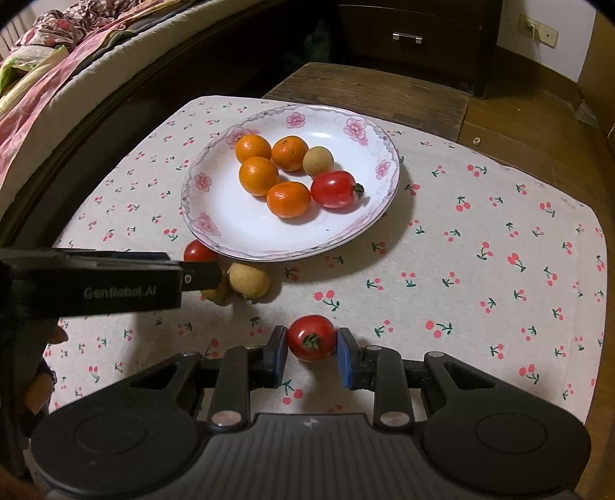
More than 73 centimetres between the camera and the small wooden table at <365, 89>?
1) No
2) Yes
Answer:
1
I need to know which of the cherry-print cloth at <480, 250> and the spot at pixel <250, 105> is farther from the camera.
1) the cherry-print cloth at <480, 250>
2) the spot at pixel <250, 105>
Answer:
2
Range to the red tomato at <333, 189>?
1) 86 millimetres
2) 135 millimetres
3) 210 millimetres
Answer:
3
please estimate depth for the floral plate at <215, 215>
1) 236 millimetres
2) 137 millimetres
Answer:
1
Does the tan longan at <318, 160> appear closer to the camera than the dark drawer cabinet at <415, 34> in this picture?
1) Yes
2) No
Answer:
1
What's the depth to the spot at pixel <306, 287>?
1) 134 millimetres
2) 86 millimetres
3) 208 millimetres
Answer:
3
